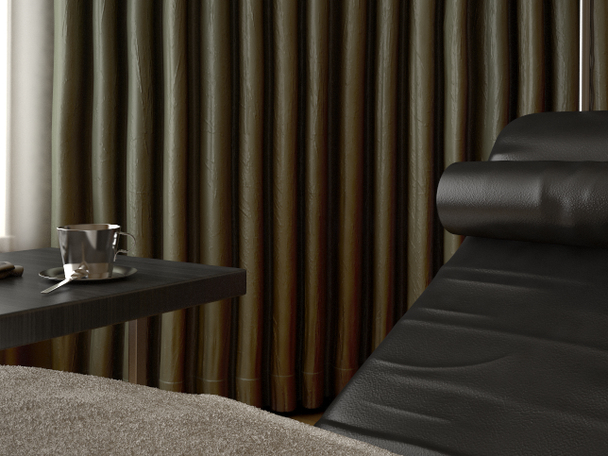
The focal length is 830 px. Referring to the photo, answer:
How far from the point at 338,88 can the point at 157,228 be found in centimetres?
62

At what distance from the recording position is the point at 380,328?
7.71 ft

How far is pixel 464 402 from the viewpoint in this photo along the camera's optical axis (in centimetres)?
117

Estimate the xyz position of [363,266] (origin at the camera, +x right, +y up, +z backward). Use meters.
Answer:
(0.17, -0.11, -2.35)

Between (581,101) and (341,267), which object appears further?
(341,267)

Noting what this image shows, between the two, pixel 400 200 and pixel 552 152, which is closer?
pixel 552 152

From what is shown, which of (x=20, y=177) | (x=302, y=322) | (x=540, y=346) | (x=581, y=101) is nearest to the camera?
(x=540, y=346)

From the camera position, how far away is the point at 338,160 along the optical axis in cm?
230

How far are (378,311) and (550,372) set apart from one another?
3.95 feet

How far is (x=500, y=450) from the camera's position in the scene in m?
1.07

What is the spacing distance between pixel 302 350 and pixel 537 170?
1.15 metres

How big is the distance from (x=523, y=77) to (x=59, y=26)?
1.25 meters

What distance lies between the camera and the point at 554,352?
1182 mm

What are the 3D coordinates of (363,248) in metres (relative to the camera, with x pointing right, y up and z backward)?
(0.17, -0.06, -2.39)

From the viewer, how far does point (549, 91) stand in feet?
7.41

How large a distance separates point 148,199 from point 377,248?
2.10 ft

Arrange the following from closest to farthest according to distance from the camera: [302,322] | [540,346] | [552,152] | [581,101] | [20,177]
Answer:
[540,346]
[552,152]
[581,101]
[20,177]
[302,322]

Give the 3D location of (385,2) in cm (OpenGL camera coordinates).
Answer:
(22, 62, -223)

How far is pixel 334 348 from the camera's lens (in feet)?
7.79

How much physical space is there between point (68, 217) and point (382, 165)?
86cm

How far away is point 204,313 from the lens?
2236 mm

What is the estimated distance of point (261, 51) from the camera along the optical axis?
2187 millimetres

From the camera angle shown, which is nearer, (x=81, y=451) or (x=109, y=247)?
(x=81, y=451)
